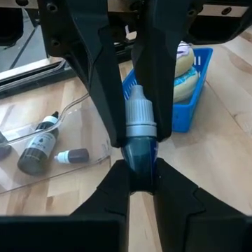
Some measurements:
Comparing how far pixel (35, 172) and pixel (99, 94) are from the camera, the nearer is pixel (99, 94).
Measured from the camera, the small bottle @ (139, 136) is 9.4cm away.
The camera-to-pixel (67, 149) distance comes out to 28.2cm.
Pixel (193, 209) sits 6.2cm from the camera.
